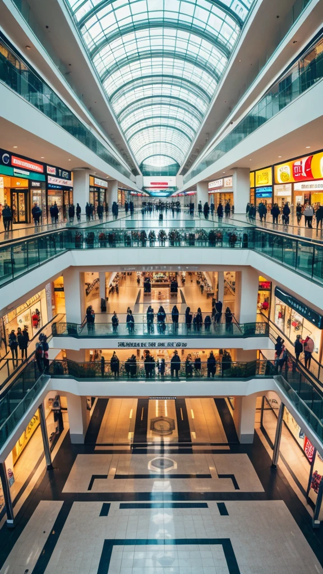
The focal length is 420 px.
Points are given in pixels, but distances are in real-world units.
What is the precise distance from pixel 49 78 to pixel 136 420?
1698 centimetres

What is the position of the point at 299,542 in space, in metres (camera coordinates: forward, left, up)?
(12.24, -4.04, -7.52)

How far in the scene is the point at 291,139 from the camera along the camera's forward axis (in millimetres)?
13227

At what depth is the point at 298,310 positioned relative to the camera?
14266mm

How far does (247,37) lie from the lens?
18.4 metres

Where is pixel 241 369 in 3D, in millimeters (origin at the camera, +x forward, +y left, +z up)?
(16266, -3118, -3228)

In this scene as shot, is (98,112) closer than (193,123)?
Yes

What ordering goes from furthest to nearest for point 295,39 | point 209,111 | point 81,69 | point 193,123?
point 193,123, point 209,111, point 81,69, point 295,39

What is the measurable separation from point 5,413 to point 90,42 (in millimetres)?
24735

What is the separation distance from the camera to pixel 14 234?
13.4m

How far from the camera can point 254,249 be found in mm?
16922

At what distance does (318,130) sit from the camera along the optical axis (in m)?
11.4

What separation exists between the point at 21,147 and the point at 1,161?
1.36 meters

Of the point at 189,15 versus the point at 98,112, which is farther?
the point at 98,112

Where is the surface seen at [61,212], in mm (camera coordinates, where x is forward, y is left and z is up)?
(25562, 6139, 4591)

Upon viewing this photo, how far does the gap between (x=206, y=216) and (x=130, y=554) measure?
20070mm

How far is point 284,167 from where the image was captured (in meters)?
20.3

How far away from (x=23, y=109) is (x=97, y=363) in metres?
9.41

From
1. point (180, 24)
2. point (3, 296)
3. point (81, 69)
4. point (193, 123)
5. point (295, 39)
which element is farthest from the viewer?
point (193, 123)

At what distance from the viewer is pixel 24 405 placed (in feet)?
40.4

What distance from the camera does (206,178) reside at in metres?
33.6

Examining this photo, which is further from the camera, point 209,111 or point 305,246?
point 209,111

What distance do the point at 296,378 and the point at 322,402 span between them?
9.10ft
